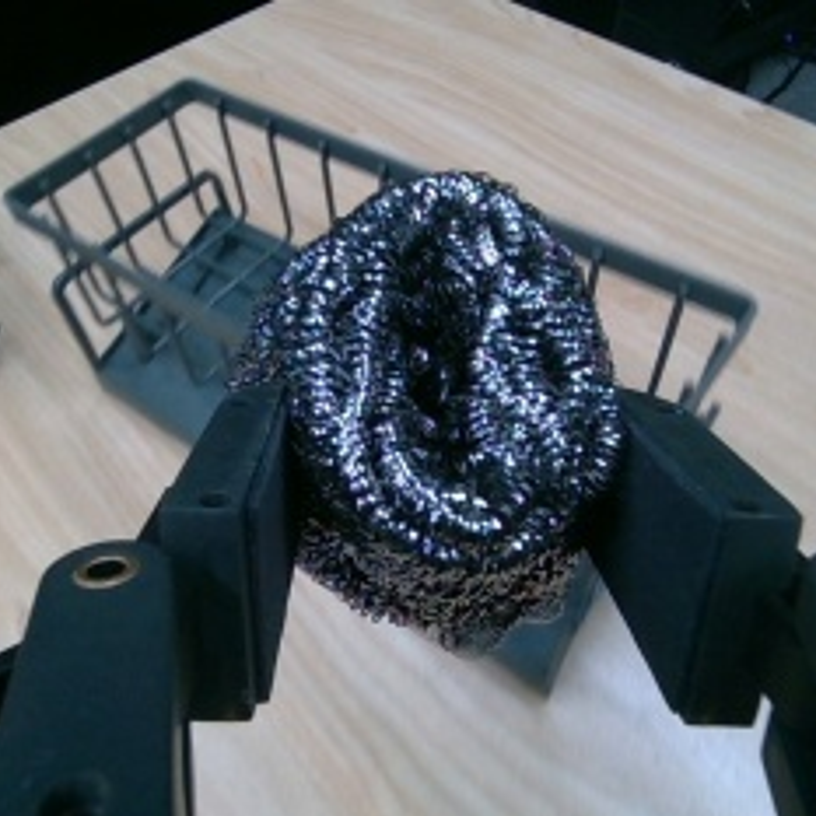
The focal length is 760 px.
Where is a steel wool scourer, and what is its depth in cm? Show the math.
Pixel: (439, 411)
Endpoints: (301, 470), (608, 349)
Apparent size = √((608 − 301)² + (470 − 349)²) = 330 px
Actual size ≈ 4.1 cm
Depth = focal length × actual size / apparent size = 760 × 4.1 / 330 = 9.4 cm
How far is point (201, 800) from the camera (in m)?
0.23
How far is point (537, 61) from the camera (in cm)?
47.6
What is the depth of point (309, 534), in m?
0.10
